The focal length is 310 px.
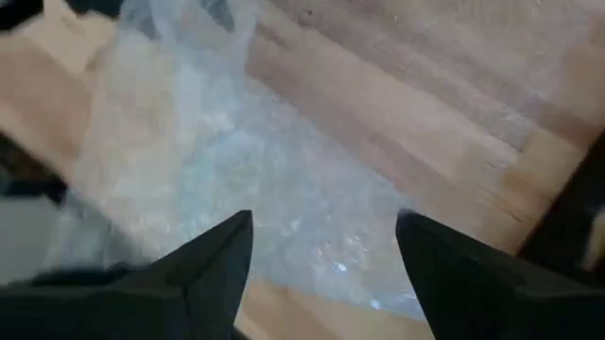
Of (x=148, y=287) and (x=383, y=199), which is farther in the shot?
(x=383, y=199)

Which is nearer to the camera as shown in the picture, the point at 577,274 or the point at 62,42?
the point at 577,274

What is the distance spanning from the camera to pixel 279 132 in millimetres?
293

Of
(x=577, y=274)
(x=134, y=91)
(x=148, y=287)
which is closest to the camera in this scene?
(x=148, y=287)

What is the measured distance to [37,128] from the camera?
332mm

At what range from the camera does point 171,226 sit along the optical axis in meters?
0.300

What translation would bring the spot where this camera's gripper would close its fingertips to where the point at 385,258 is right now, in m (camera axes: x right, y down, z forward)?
(0.062, 0.058, 0.159)

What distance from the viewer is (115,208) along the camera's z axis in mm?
311

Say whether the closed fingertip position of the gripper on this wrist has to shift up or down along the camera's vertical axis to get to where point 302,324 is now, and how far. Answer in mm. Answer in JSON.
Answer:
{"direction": "down", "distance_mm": 117}

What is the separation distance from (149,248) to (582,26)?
444 millimetres

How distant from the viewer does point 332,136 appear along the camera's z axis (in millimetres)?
285

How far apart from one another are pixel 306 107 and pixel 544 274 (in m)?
0.247

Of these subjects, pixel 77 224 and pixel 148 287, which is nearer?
pixel 148 287

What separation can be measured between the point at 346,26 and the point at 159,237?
0.274 m

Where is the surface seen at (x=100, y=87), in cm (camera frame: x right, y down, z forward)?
(-21.5, -9.0, 32.6)

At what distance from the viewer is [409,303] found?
0.857 feet

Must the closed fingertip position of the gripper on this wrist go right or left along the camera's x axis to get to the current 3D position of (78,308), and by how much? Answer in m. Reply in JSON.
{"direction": "left", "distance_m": 0.035}

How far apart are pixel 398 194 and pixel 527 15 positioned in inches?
7.73

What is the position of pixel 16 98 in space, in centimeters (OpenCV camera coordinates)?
(-31.8, -8.1, 33.8)

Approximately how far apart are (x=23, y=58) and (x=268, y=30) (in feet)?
0.927

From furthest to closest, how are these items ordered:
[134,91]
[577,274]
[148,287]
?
[134,91] → [577,274] → [148,287]

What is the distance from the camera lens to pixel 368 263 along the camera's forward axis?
27.1 centimetres

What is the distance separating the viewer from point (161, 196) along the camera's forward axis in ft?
0.999

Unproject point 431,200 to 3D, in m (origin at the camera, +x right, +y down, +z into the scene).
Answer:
(0.113, 0.026, 0.267)

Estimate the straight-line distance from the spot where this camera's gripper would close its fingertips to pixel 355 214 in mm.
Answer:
173

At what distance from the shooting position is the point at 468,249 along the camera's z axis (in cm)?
7.3

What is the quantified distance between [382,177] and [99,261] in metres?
0.292
